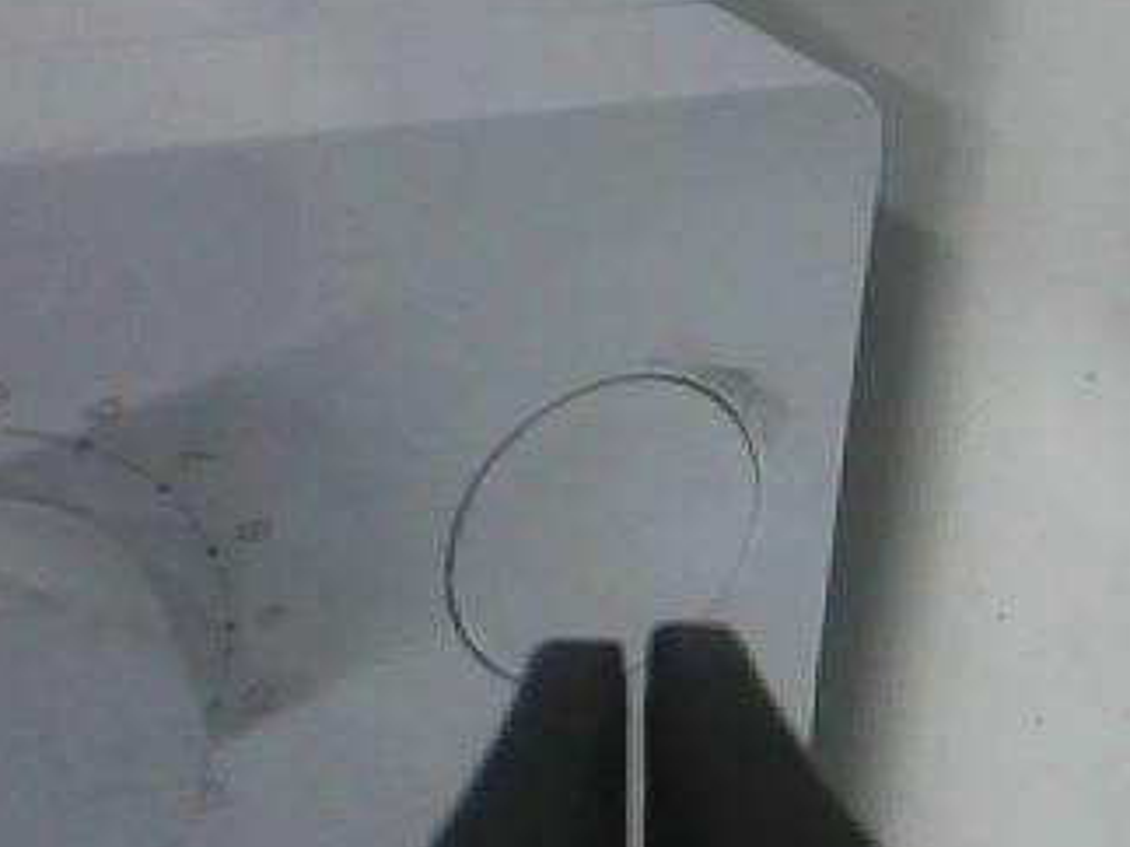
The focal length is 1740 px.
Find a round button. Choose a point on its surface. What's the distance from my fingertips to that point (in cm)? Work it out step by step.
Where the fingertips would meet: pixel (603, 762), depth ~ 12.0 cm
Round button: pixel (606, 516), depth ~ 16.8 cm
Ahead = object depth - fingertip depth = 16.8 - 12.0 = 4.8 cm
Right of the fingertips ~ 0.0 cm
Down from the fingertips ~ -1.1 cm
Distance = sqrt(ahead**2 + right**2 + down**2) = sqrt(4.8**2 + 0.0**2 + (-1.1)**2) = 4.9 cm
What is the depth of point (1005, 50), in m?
0.177
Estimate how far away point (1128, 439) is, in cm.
16.4
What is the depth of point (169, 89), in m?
0.152
